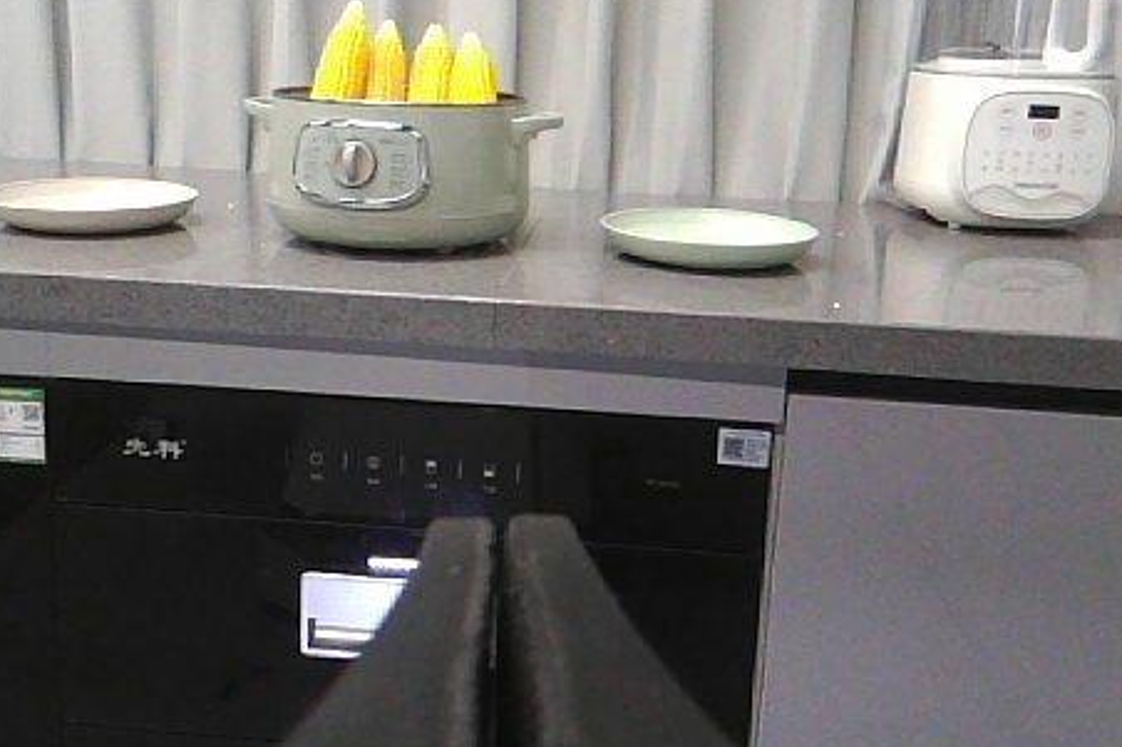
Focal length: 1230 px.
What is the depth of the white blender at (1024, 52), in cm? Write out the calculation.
Real size ≈ 21.2 cm
Endpoints: (919, 44), (1112, 59)
Apparent size = √((1112 - 919)² + (59 - 44)²) = 194 px
Depth = focal length · real size / apparent size = 1230 · 21.2 / 194 = 134.4 cm
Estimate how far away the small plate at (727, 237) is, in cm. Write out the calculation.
Real size ≈ 18.0 cm
Endpoints: (611, 237), (815, 237)
Apparent size = 815 - 611 = 204 px
Depth = focal length · real size / apparent size = 1230 · 18.0 / 204 = 108.5 cm
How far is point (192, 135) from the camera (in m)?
1.594
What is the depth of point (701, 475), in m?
0.969
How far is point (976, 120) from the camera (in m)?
1.277
